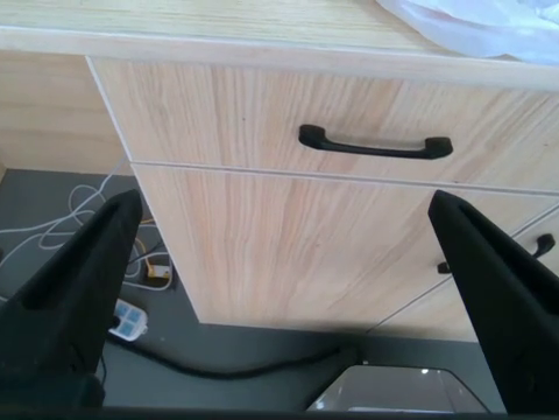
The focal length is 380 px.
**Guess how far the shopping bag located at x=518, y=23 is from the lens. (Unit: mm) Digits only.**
235

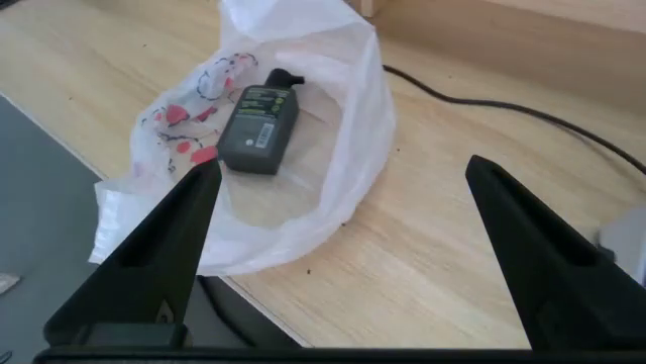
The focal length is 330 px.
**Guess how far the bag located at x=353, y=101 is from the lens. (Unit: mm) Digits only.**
267

